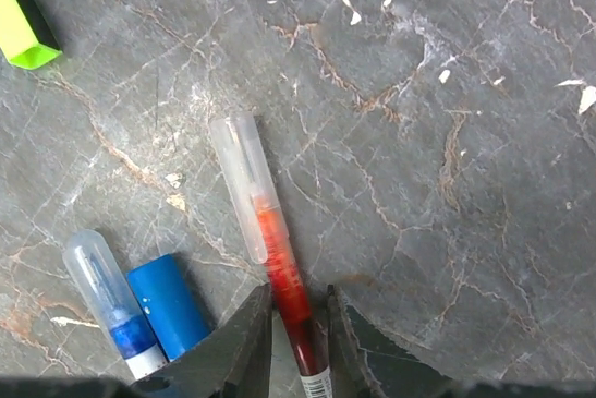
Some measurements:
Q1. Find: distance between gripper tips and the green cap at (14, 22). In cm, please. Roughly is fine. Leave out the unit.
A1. 12

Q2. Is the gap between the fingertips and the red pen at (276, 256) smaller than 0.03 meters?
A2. Yes.

